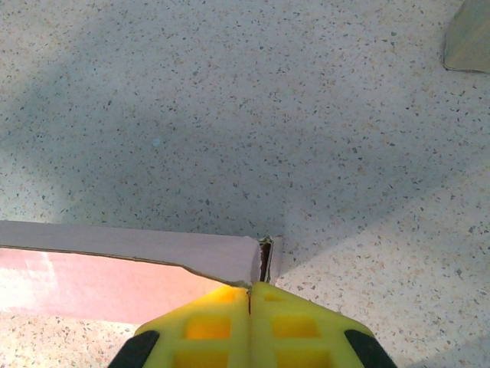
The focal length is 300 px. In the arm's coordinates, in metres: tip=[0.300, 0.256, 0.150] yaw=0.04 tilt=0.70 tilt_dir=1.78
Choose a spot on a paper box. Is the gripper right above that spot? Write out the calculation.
Paper box: at (101, 274)
Going straight down, the gripper lands at: (276, 274)
Gap right in the picture: about -0.049 m
Gap up in the picture: about 0.008 m
Picture right, in the arm's axes = (cos(yaw), sin(yaw)) = (cos(0.04), sin(0.04)) = (0.999, 0.040)
Picture up, in the arm's axes = (-sin(yaw), cos(yaw)) = (-0.040, 0.999)
Move = gap right * picture right + gap up * picture up = -0.049 * (0.999, 0.040) + 0.008 * (-0.040, 0.999) = (-0.049, 0.006) m
New position = tip + move = (0.300, 0.256) + (-0.049, 0.006) = (0.251, 0.262) m
Distance to move = sqrt((-0.049)^2 + 0.006^2) = 0.049 m
Lined up (within 0.02 m)? 0.049 >= 0.02, so no
